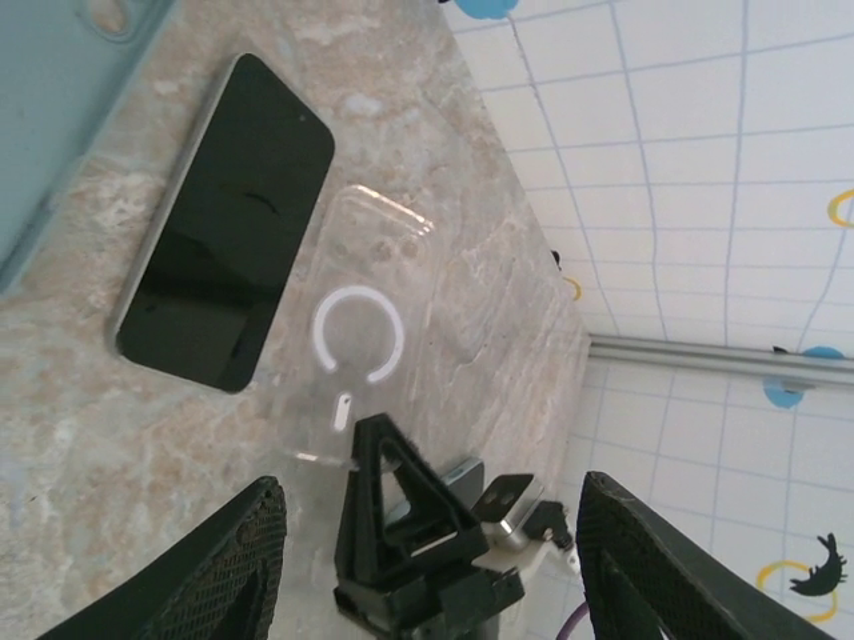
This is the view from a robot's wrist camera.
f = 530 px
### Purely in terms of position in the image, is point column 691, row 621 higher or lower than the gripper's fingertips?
lower

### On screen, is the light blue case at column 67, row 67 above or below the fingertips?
above

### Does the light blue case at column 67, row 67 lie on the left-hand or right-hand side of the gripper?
left

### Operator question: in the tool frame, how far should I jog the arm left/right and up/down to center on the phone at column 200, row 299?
10 centimetres left and 2 centimetres down

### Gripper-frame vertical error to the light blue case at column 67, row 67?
7 centimetres up

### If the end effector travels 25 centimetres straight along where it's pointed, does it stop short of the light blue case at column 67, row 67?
nope

